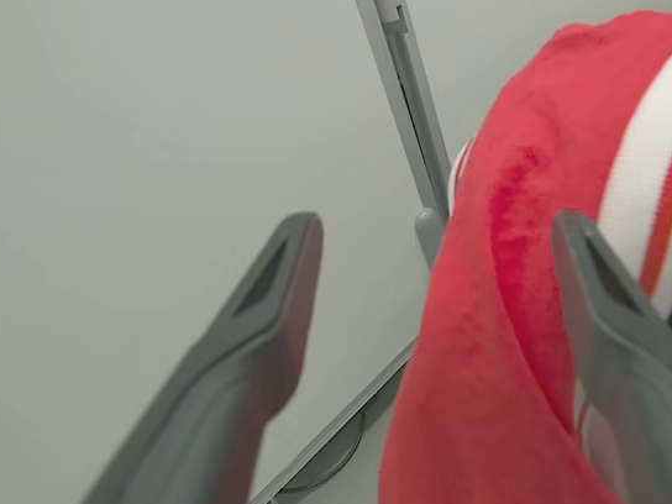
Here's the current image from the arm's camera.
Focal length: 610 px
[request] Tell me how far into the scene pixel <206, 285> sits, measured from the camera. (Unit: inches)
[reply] 25.4 in
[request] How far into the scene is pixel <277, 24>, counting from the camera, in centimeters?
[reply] 62.0 cm
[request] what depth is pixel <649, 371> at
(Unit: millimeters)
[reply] 68 mm
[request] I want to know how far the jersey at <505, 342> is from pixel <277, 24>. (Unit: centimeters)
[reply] 58.0 cm
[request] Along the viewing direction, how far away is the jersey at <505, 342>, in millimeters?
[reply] 105 mm
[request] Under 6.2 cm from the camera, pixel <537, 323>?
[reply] no
